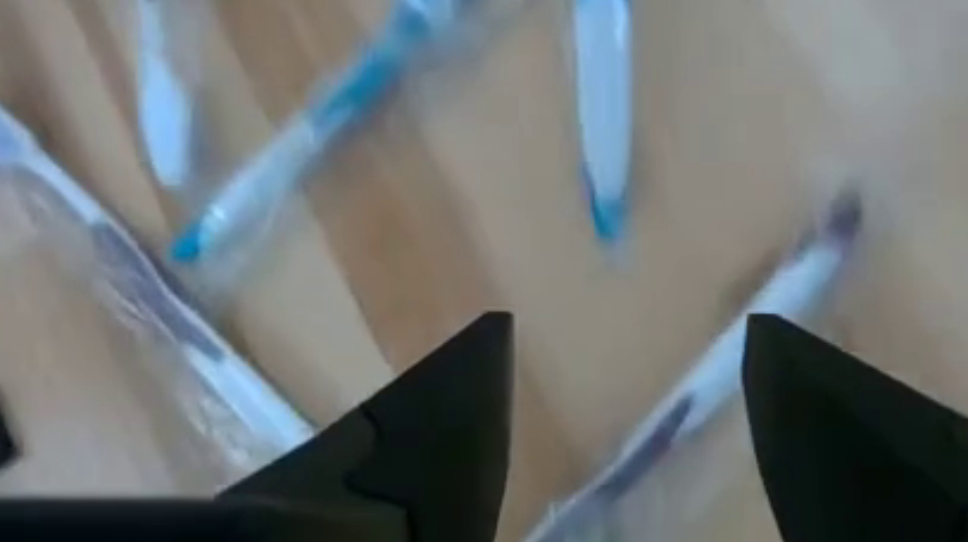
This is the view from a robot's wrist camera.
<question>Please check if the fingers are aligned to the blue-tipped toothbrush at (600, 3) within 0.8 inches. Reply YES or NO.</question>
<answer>NO</answer>
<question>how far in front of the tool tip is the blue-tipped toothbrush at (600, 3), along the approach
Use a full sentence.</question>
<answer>Measured along the approach axis, the fingertips are short of the blue-tipped toothbrush at (600, 3) by 3.9 inches.</answer>
